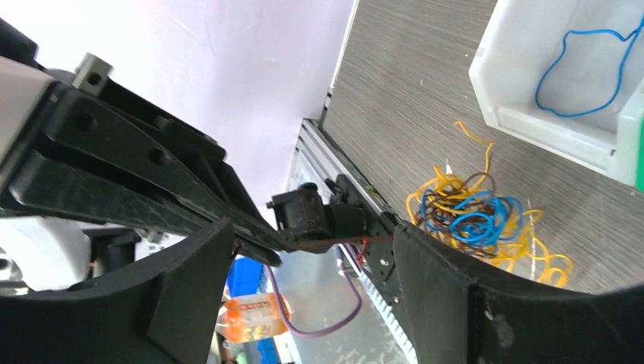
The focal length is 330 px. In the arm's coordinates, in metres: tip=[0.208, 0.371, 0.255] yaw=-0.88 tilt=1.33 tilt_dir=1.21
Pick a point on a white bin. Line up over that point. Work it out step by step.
White bin: at (595, 138)
Going straight down, the gripper lands at: (586, 225)
Error right in the picture ≈ 0.029 m
Error up in the picture ≈ 0.057 m
Picture right, in the arm's axes = (cos(yaw), sin(yaw)) = (cos(-0.88), sin(-0.88)) = (0.637, -0.771)
Picture up, in the arm's axes = (-sin(yaw), cos(yaw)) = (0.771, 0.637)
Move = error right × picture right + error up × picture up = 0.029 × (0.637, -0.771) + 0.057 × (0.771, 0.637) = (0.062, 0.014) m
New position = tip + move = (0.208, 0.371) + (0.062, 0.014) = (0.270, 0.385) m
Length of the move = √(0.062² + 0.014²) = 0.064 m
Already lined up (within 0.02 m)? 0.064 ≥ 0.02, so no
